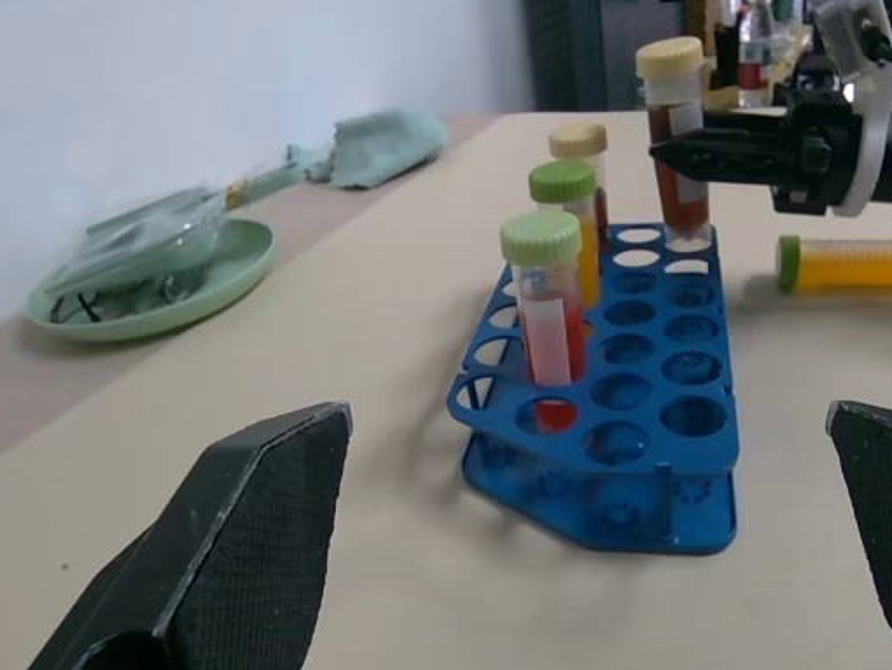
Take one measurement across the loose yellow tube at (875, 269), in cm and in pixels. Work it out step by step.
Actual size ≈ 3.4 cm
Edges: (875, 240), (875, 294)
Size in the image = 294 - 240 = 54 px
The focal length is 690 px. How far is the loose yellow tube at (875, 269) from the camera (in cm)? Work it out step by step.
Distance from the camera = focal length · actual size / size in the image = 690 · 3.4 / 54 = 43.4 cm
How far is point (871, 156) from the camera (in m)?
0.344
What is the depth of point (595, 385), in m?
0.314
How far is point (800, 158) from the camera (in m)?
0.351
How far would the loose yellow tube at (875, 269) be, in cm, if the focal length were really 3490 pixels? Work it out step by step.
Distance from the camera = focal length · actual size / size in the image = 3490 · 3.4 / 54 = 219.7 cm
